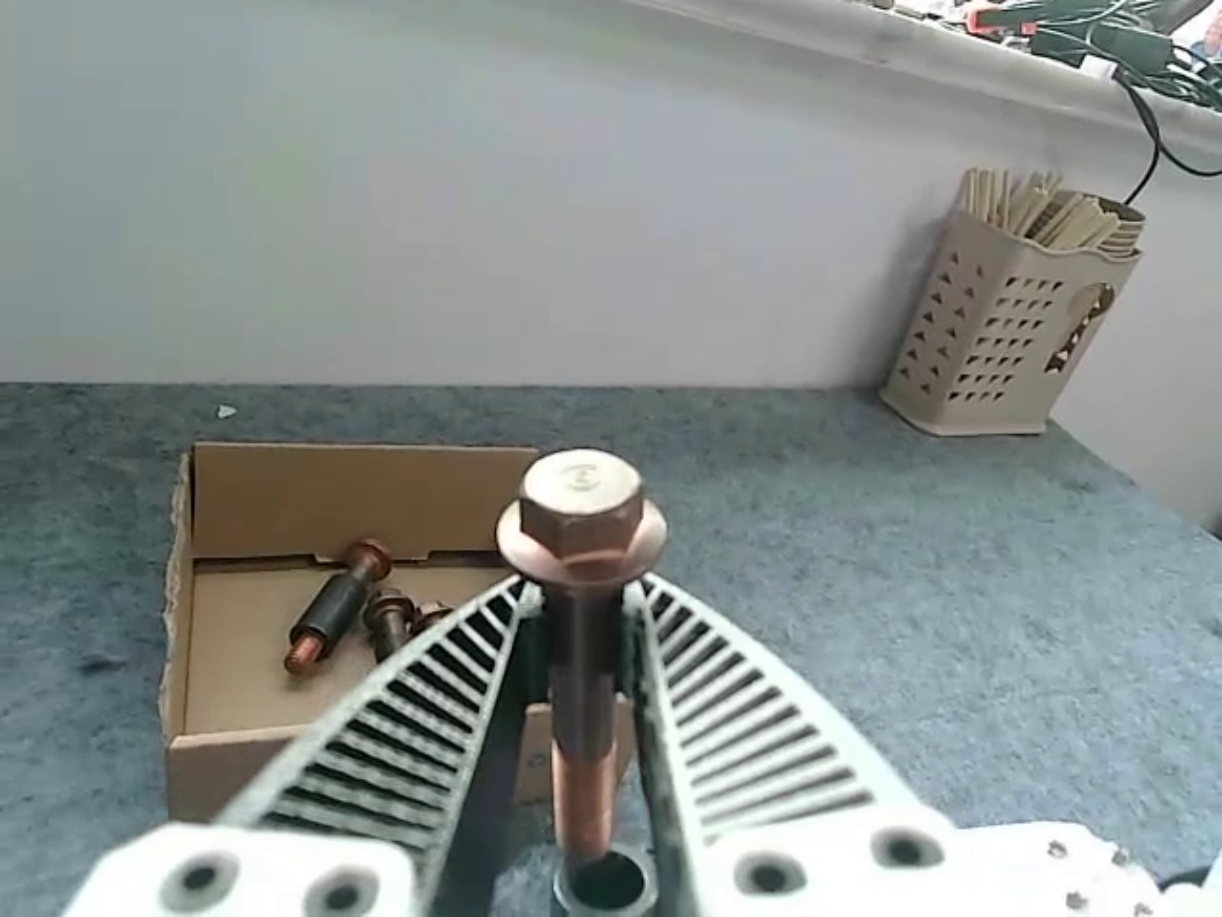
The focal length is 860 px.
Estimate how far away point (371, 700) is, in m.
0.099
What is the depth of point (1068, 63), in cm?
60.8
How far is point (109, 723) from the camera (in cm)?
29.6
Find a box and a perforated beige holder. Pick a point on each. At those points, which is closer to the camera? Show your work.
Box: pixel (264, 511), depth ≈ 36.3 cm
Perforated beige holder: pixel (1012, 310), depth ≈ 62.9 cm
Comparison: 36.3 < 62.9
Closer: box
